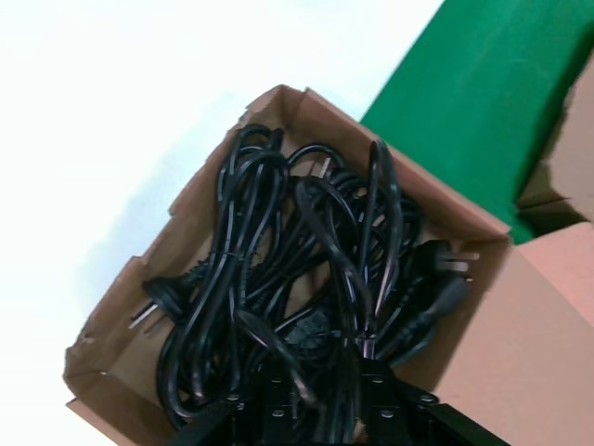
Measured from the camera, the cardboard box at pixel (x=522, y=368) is 26 cm away.
